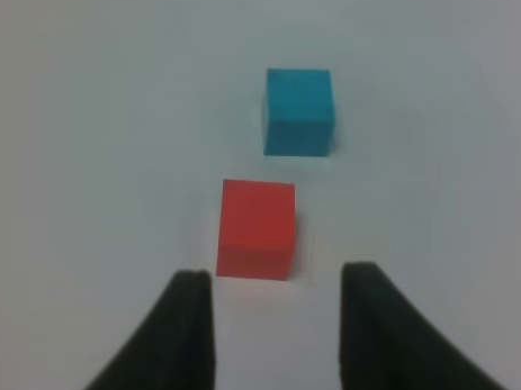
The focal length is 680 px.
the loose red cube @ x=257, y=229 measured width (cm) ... 4.1
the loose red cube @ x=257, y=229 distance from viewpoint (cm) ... 36.2
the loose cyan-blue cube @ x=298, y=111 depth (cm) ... 41.0
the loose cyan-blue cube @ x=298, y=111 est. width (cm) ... 4.1
